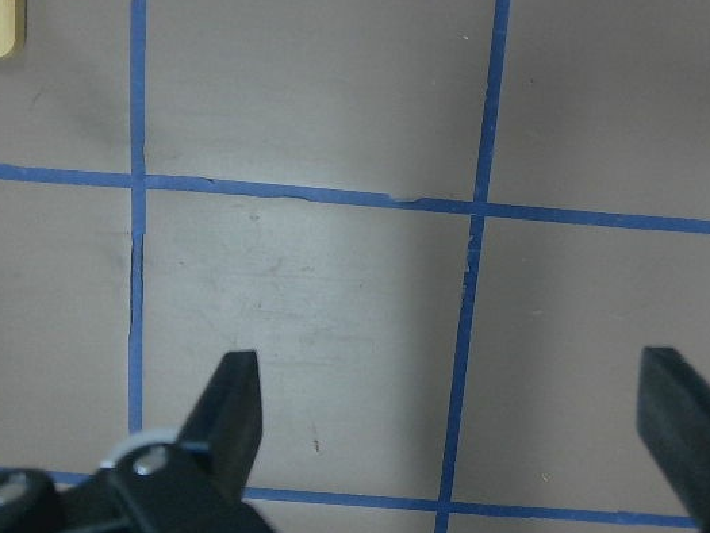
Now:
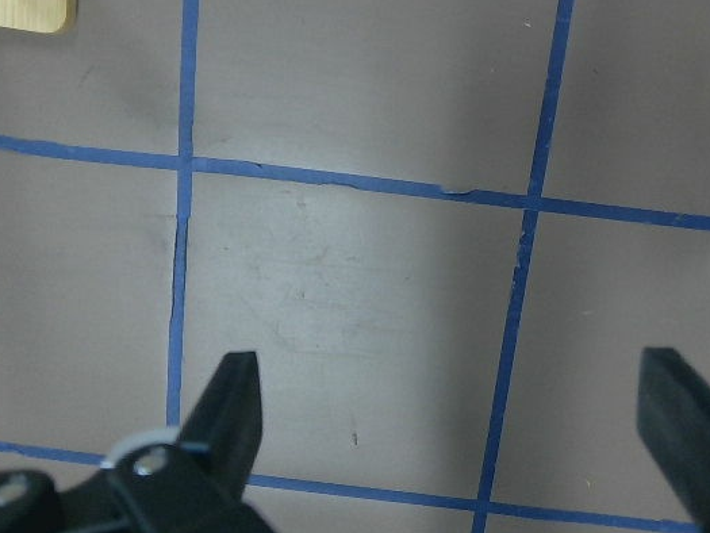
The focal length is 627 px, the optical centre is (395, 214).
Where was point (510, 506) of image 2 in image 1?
[471, 505]
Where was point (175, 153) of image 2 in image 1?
[127, 171]
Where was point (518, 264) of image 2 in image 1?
[468, 268]
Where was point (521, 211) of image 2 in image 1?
[468, 217]
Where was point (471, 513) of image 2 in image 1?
[433, 513]
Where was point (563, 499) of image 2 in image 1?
[522, 496]
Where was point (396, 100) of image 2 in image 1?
[343, 113]
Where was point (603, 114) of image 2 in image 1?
[543, 120]
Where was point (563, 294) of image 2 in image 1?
[512, 295]
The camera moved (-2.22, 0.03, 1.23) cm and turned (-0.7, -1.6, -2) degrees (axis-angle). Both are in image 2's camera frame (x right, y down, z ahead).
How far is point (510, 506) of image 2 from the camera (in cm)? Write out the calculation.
In image 1: (471, 505)
Lens distortion: small
Without the rotation = (471, 505) rotated by (0.7, 1.6, 2) degrees = (478, 500)
Shift in x = 478 - 510 = -32 px
Pixels from centre = 478 - 395 = 83 px
Depth = (focal length * move right - pixels from centre * move ahead) / shift = (627 * (-2.22) - 83 * 1.23) / (-32) = (-1391.94 - 102.09) / (-32) = -1494.03 / (-32) = 46.7 cm
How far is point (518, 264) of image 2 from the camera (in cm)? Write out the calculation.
In image 1: (468, 268)
Lens distortion: small
Without the rotation = (468, 268) rotated by (0.7, 1.6, 2) degrees = (484, 263)
Shift in x = 484 - 518 = -34 px
Pixels from centre = 484 - 395 = 89 px
Depth = (focal length * move right - pixels from centre * move ahead) / shift = (627 * (-2.22) - 89 * 1.23) / (-34) = (-1391.94 - 109.47) / (-34) = -1501.41 / (-34) = 44.2 cm
